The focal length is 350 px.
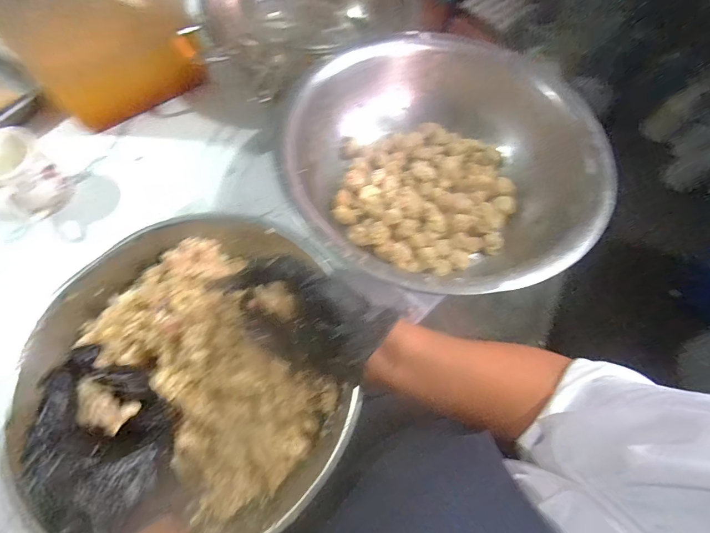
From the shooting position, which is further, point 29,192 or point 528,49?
point 528,49

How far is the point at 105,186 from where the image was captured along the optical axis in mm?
534

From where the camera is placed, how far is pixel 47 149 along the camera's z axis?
53.8 cm

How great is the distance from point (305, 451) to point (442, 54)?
1.805 feet

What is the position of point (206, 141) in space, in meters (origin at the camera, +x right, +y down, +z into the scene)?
(-0.248, -0.208, 0.577)

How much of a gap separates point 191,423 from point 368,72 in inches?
19.45

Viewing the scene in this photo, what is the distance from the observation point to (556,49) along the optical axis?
1.333 m

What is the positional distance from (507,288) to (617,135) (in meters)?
1.565

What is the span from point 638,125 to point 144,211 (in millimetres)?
1685

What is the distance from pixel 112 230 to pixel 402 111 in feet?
1.594

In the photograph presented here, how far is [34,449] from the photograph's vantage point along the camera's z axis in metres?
0.218

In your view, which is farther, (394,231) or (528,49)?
(528,49)

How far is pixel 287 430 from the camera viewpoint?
340mm

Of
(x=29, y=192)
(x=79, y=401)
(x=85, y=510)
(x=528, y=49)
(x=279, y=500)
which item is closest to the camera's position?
(x=85, y=510)

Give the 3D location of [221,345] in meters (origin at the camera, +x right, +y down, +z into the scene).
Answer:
(-0.129, 0.077, 0.336)

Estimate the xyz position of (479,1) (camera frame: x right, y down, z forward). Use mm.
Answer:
(552, -1173, 1537)

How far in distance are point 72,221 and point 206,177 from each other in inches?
7.85

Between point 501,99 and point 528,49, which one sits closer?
point 501,99

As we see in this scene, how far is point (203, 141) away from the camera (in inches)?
22.70

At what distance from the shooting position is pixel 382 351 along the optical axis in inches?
11.03

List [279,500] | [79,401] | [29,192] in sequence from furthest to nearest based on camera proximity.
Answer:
[29,192] → [279,500] → [79,401]

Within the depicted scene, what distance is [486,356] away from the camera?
0.296m

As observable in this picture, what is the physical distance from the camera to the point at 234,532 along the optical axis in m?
0.290
